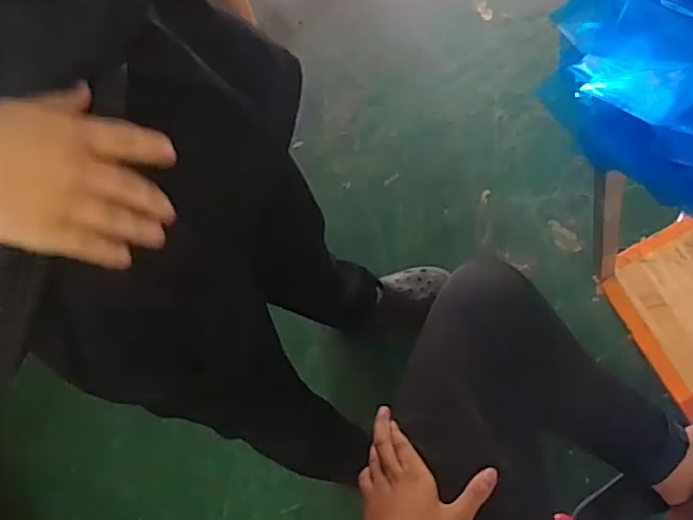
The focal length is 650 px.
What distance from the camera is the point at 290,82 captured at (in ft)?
1.893

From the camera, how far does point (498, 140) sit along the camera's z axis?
1378mm

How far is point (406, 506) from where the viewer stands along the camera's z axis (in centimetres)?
53.0

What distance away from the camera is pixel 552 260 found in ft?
4.017

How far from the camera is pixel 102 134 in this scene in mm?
332

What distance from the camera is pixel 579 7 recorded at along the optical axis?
45.1 centimetres

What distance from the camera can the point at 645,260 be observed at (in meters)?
1.025

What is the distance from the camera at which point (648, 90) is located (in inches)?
15.09
